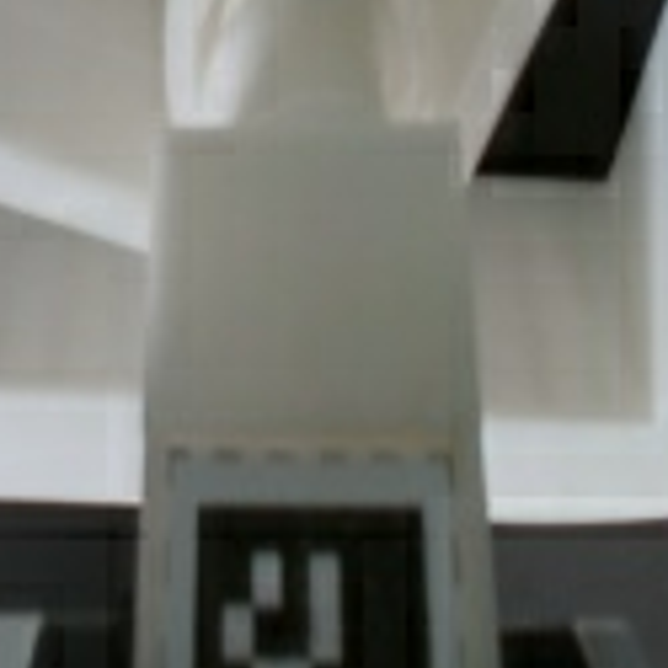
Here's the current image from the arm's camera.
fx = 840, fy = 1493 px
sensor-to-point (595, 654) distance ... 0.083 meters.
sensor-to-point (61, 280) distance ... 0.144 meters.
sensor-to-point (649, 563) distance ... 0.244 meters.
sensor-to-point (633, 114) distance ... 0.157 meters.
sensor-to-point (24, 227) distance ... 0.146 meters.
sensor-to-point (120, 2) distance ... 0.122 meters.
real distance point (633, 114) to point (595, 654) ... 0.089 meters.
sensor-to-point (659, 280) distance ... 0.150 meters.
